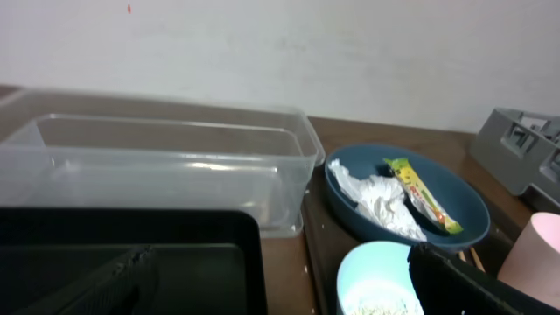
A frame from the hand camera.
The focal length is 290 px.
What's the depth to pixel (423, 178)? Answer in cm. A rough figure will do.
42 cm
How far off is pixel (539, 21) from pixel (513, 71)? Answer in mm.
99 mm
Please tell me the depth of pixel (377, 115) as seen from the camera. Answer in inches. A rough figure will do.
25 in
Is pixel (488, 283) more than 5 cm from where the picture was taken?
Yep
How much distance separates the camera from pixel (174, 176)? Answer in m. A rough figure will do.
0.26 m
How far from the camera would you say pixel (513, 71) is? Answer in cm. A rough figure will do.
62 cm
